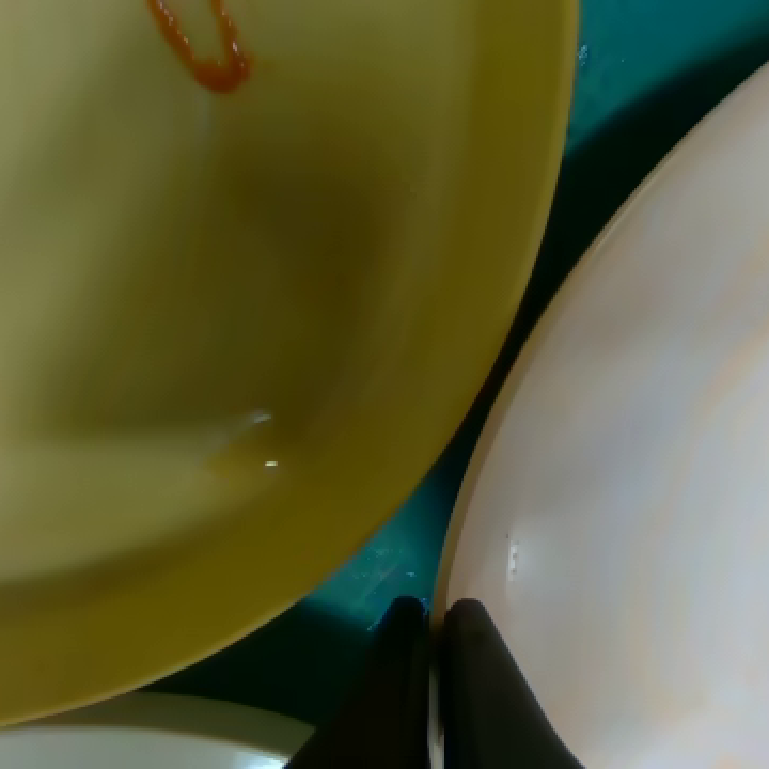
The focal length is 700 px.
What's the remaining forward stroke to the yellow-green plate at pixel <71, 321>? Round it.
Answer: 0.02 m
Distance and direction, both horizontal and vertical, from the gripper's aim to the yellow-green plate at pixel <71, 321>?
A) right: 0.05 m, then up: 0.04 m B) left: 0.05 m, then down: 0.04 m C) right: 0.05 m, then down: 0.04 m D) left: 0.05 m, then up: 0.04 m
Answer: D)
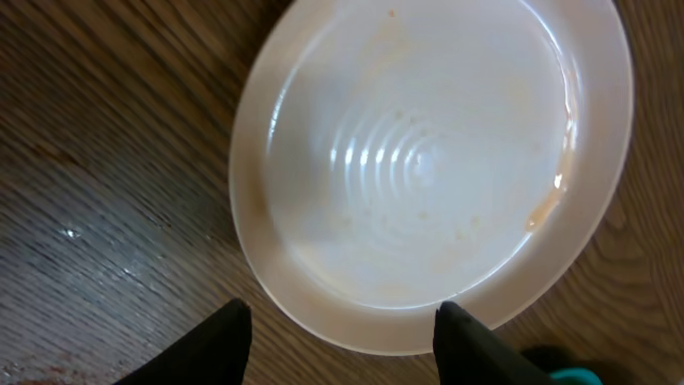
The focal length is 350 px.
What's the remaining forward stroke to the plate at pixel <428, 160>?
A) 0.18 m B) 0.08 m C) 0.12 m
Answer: B)
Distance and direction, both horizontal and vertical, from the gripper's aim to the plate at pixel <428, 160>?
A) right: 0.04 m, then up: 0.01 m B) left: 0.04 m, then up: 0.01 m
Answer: A)
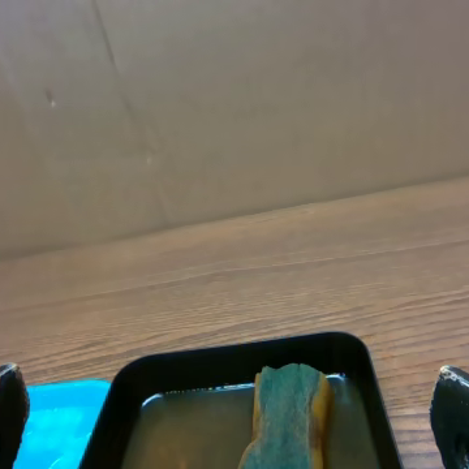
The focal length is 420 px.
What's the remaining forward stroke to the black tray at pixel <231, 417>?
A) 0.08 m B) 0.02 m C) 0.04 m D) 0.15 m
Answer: D)
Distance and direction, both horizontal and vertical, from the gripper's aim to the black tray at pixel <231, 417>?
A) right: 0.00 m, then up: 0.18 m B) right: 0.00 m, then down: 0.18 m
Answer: B)
